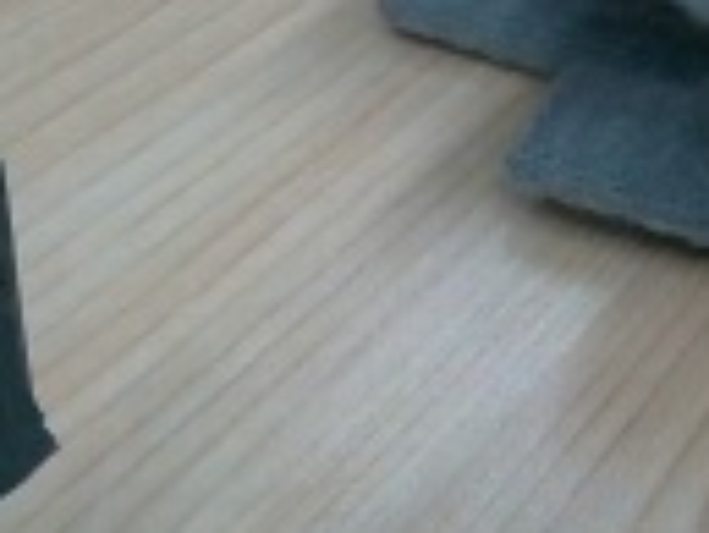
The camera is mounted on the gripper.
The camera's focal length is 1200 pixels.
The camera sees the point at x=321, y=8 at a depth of 8.0 in.
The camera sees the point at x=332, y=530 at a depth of 5.5 in.
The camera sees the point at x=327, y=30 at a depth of 7.9 in.
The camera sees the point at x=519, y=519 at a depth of 5.4 in.
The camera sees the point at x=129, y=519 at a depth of 5.7 in.
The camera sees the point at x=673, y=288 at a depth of 6.1 in.
